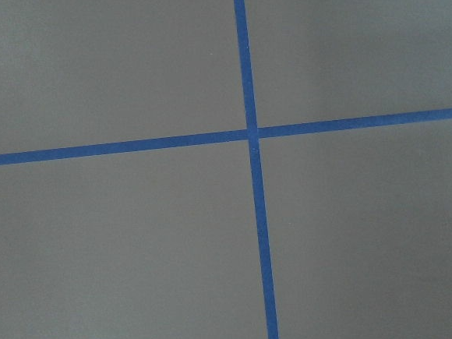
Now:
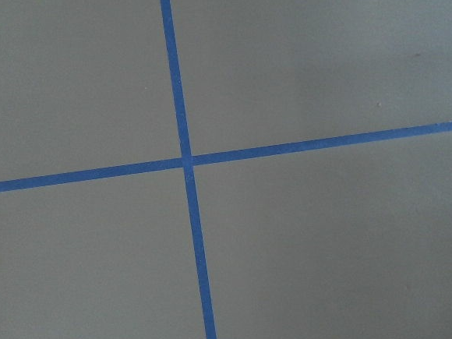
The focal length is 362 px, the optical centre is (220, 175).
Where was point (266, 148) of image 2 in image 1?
[339, 122]
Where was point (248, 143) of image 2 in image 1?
[319, 115]
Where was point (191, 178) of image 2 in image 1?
[256, 151]
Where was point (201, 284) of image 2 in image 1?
[262, 263]
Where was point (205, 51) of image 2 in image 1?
[276, 15]
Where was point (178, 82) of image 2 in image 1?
[246, 48]
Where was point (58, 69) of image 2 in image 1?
[121, 33]
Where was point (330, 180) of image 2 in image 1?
[408, 159]
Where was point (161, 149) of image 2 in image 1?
[226, 119]
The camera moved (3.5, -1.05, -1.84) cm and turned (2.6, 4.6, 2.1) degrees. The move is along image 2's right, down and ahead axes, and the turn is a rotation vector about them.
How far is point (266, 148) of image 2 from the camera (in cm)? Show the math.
Match in image 1: (339, 122)
Lens distortion: small
With the camera's turn undone = (339, 122) rotated by (-2.6, -4.6, -2.1) degrees = (305, 136)
Parallax in x = 305 - 266 = 39 px
Pixels from centre = 305 - 220 = 85 px
Depth = (focal length * move right - pixels from centre * move ahead) / parallax = (362 * 3.5 - 85 * (-1.84)) / 39 = (1267 - (-156.4)) / 39 = 1423.4 / 39 = 36.5 cm
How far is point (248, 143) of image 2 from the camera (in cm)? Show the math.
Match in image 1: (319, 115)
Lens distortion: small
With the camera's turn undone = (319, 115) rotated by (-2.6, -4.6, -2.1) degrees = (286, 130)
Parallax in x = 286 - 248 = 38 px
Pixels from centre = 286 - 220 = 66 px
Depth = (focal length * move right - pixels from centre * move ahead) / parallax = (362 * 3.5 - 66 * (-1.84)) / 38 = (1267 - (-121.44)) / 38 = 1388.44 / 38 = 36.5 cm
